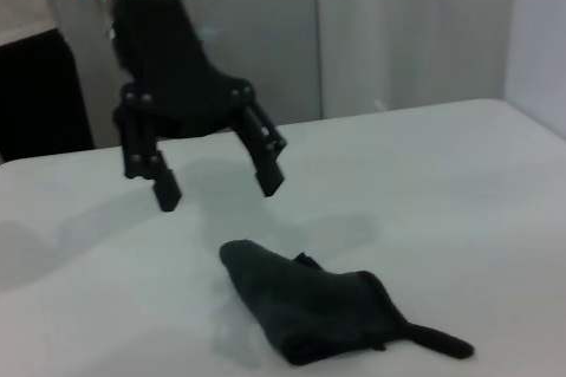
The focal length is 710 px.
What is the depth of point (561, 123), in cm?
73.5
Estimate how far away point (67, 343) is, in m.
0.488
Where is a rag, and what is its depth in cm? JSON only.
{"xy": [325, 305], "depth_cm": 47.8}
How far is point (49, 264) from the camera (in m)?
0.578
